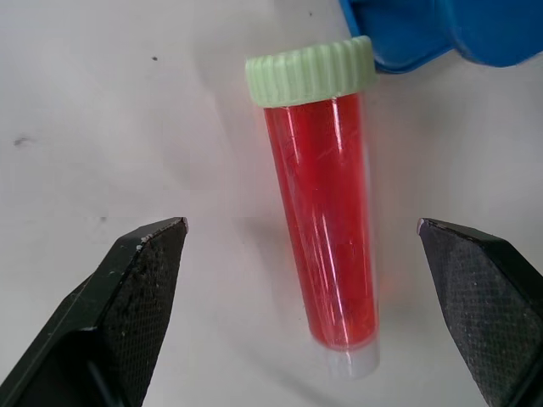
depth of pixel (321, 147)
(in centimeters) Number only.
9.3

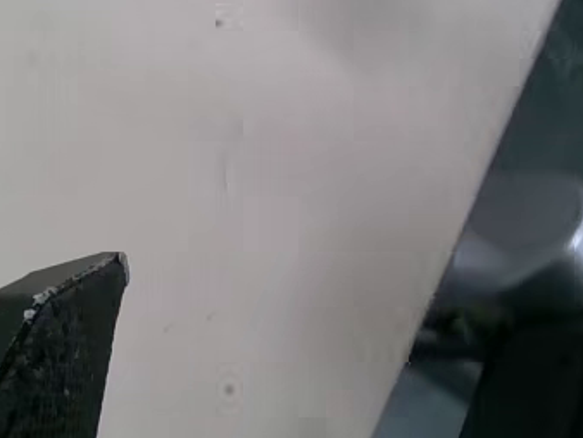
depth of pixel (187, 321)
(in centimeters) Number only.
12.7

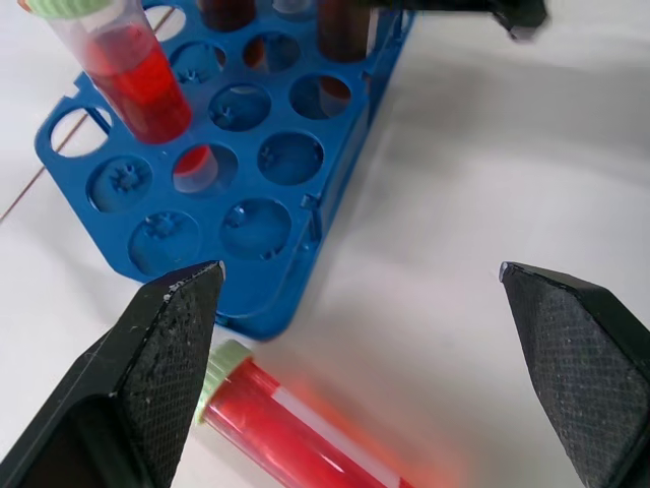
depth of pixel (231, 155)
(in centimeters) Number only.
17.4

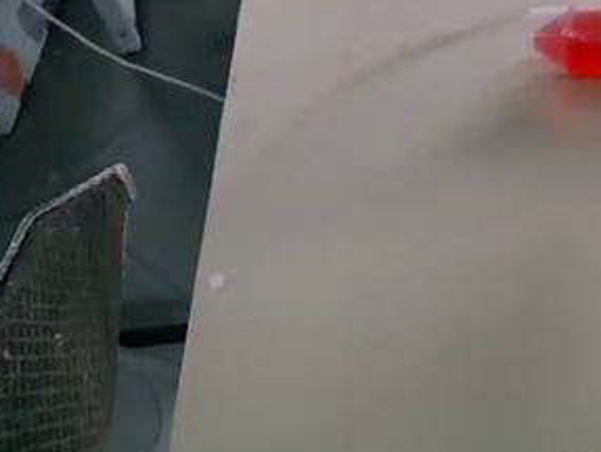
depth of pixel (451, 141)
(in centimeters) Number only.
31.0

